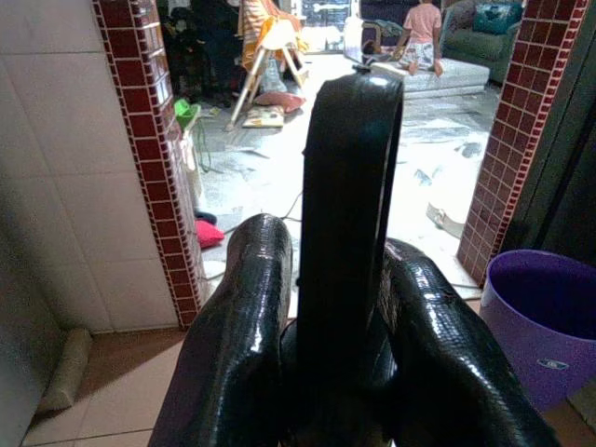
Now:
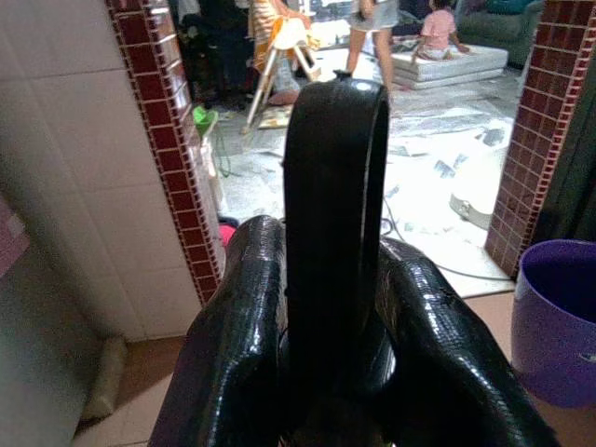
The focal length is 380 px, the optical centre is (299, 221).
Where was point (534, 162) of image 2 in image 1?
[506, 174]
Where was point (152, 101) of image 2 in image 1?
[131, 87]
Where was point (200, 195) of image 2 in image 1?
[177, 186]
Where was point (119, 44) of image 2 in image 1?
[100, 26]
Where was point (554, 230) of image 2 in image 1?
[522, 241]
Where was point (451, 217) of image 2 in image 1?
[426, 225]
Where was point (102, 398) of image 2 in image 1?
[62, 390]
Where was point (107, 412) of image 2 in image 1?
[66, 404]
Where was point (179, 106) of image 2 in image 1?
[159, 95]
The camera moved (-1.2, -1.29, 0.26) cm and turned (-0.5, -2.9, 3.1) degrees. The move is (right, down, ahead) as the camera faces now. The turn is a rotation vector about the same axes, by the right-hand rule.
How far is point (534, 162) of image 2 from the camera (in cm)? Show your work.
In image 1: (506, 174)
Lens distortion: small
With the camera's turn undone = (506, 174) rotated by (0.5, 2.9, -3.1) degrees = (529, 157)
Disparity in x = 529 - 534 = -5 px, too small to triangulate
Depth ≈ 102.6 cm
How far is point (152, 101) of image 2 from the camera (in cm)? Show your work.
In image 1: (131, 87)
Lens distortion: small
With the camera's turn undone = (131, 87) rotated by (0.5, 2.9, -3.1) degrees = (146, 95)
Disparity in x = 146 - 152 = -6 px, too small to triangulate
Depth ≈ 75.6 cm
